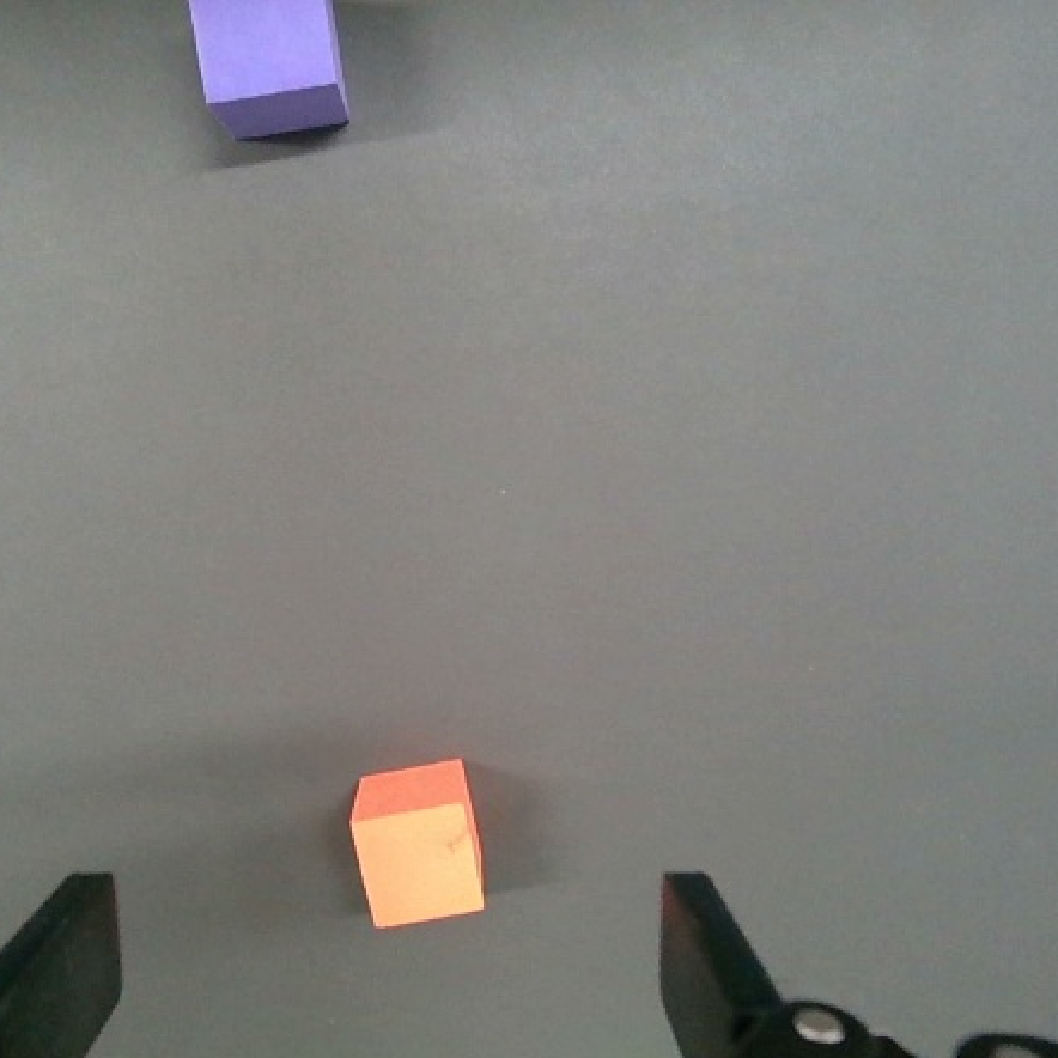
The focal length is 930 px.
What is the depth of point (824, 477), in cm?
50.7
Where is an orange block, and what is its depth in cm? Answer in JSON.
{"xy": [412, 815], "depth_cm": 48.4}
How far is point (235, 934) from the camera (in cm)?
56.1
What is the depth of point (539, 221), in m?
0.485
